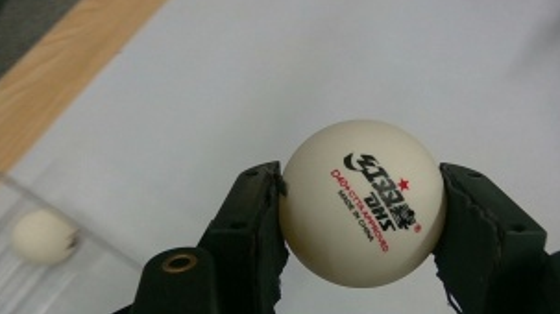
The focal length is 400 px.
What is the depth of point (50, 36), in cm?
39.6
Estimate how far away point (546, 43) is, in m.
0.35
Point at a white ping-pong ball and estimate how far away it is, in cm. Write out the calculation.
Position in the image: (45, 241)
Edge pixels: (33, 261), (56, 215)
Span in the image = √((56 − 33)² + (261 − 215)²) = 51 px
True span ≈ 3.4 cm
Distance from the camera = focal length × true span ÷ span in the image = 400 × 3.4 ÷ 51 = 26.7 cm
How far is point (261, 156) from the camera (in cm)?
32.2
